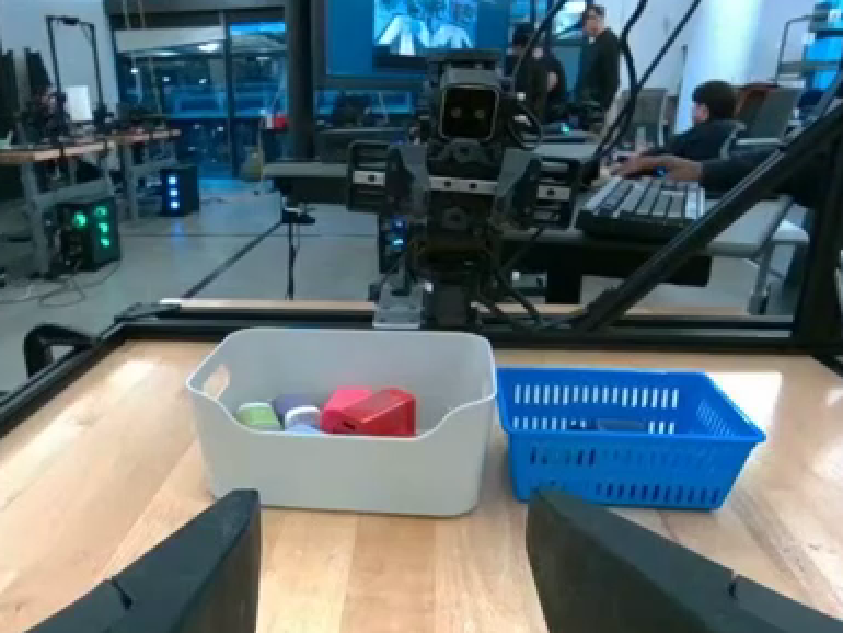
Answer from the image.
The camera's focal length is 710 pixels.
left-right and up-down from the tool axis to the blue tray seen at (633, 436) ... 0.172 m right, 0.115 m down
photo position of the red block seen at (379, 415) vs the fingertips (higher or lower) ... higher
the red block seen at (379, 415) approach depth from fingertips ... 0.354 m
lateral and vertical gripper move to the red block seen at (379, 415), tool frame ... 0.026 m right, 0.127 m down
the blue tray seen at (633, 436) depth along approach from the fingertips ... 0.289 m
